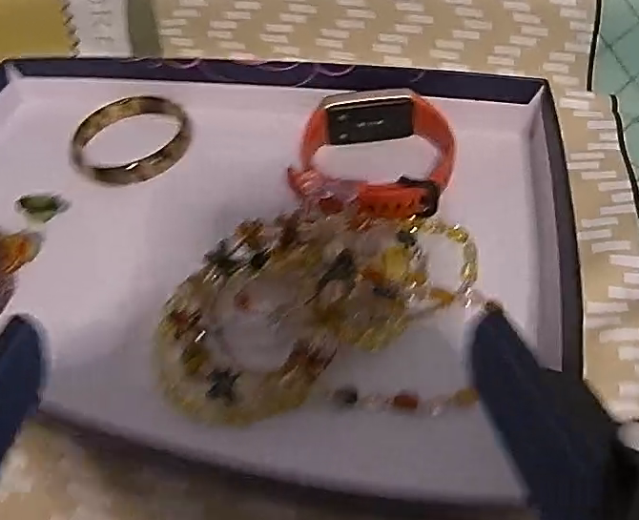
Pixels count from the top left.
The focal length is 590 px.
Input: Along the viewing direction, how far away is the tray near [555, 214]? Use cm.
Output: 20.7 centimeters, roughly.
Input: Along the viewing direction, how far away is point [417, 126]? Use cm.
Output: 25.8 centimeters, roughly.
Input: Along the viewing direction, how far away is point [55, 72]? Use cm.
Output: 29.3 centimeters, roughly.
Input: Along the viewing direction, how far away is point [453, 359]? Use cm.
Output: 19.2 centimeters, roughly.
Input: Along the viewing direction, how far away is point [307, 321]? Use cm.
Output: 19.0 centimeters, roughly.
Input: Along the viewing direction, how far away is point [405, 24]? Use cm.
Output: 31.7 centimeters, roughly.
